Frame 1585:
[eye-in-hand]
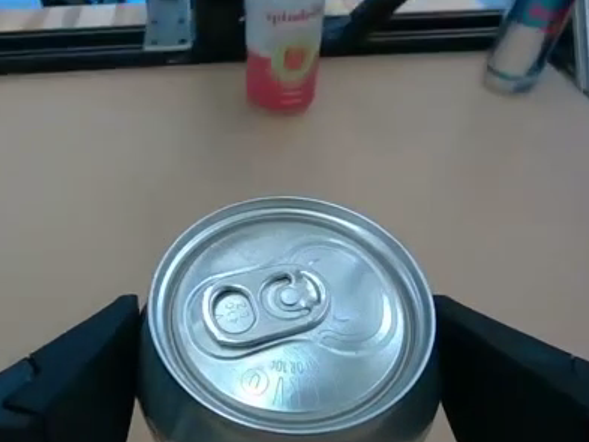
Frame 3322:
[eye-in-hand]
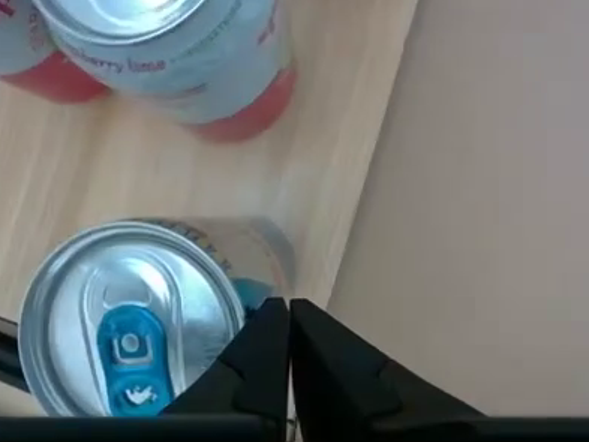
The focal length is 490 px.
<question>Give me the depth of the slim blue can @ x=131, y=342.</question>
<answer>~0.097 m.</answer>
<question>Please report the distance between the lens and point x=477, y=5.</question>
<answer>~0.269 m.</answer>
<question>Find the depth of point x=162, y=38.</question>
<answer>~0.112 m.</answer>
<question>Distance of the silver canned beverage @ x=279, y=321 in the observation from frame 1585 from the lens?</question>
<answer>~0.091 m.</answer>
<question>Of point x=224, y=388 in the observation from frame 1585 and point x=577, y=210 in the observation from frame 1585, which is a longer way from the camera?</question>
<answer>Point x=577, y=210 in the observation from frame 1585.</answer>
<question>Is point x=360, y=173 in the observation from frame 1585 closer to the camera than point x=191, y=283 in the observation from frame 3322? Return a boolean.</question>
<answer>False</answer>
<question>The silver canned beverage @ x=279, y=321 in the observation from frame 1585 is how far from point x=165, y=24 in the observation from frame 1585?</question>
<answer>~0.566 m.</answer>
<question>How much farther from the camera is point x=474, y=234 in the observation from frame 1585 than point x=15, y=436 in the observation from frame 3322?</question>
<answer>0.354 m.</answer>
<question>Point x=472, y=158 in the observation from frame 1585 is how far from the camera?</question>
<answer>~0.459 m.</answer>
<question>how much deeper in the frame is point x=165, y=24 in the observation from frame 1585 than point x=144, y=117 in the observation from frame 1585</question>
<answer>~0.098 m.</answer>
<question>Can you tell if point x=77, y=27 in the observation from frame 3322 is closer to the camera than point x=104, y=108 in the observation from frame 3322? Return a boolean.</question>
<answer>True</answer>
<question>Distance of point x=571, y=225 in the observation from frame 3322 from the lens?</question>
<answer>~0.261 m.</answer>
